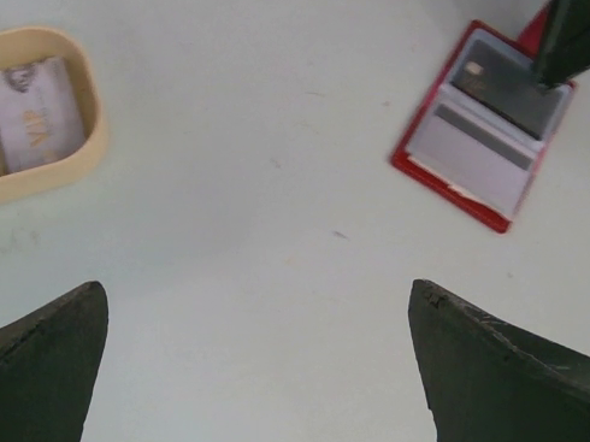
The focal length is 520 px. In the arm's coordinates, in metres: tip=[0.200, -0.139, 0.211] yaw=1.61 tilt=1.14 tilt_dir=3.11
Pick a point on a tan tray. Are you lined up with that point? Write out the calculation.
Tan tray: pixel (3, 49)
Where the gripper would land if lowered vertically: (219, 334)
Error right in the picture ~ -0.150 m
Error up in the picture ~ 0.186 m
Picture right, in the arm's axes = (cos(yaw), sin(yaw)) = (cos(1.61), sin(1.61)) = (-0.039, 0.999)
Picture up, in the arm's axes = (-sin(yaw), cos(yaw)) = (-0.999, -0.039)
Move = error right * picture right + error up * picture up = -0.150 * (-0.039, 0.999) + 0.186 * (-0.999, -0.039) = (-0.180, -0.157) m
New position = tip + move = (0.200, -0.139) + (-0.180, -0.157) = (0.020, -0.296) m
Length of the move = sqrt((-0.180)**2 + (-0.157)**2) = 0.239 m
Lined up (within 0.02 m)? 0.239 >= 0.02, so no
